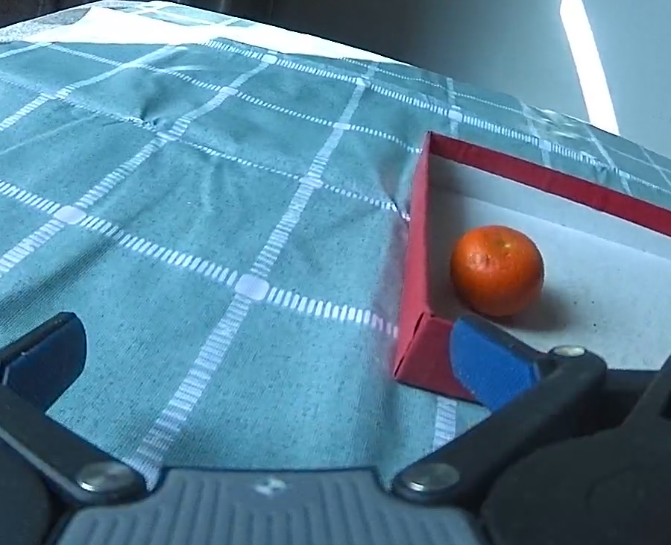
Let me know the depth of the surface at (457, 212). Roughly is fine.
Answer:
0.33 m.
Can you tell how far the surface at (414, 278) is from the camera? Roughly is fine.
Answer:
0.22 m.
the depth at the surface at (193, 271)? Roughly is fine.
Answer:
0.23 m.
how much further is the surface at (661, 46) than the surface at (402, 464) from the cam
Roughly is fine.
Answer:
0.75 m.
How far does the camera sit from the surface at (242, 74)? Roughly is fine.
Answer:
0.44 m.
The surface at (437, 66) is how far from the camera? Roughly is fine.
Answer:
1.16 m.
